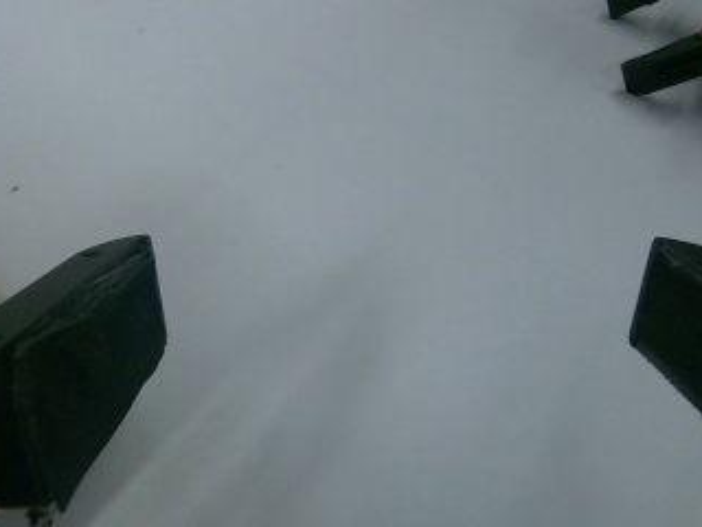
the spot at pixel <665, 277> z-depth ... 8.0 cm.
distance camera to the spot at pixel <516, 25> ... 31.6 cm.
the spot at pixel <73, 73>/the spot at pixel <582, 82> farther from lens ... The spot at pixel <582, 82>.
the spot at pixel <556, 47> ↔ the spot at pixel <367, 332> distance ... 24.3 cm.
depth to the spot at pixel <367, 332> ... 19.4 cm.
viewer distance to the spot at pixel <556, 47> ... 30.9 cm.
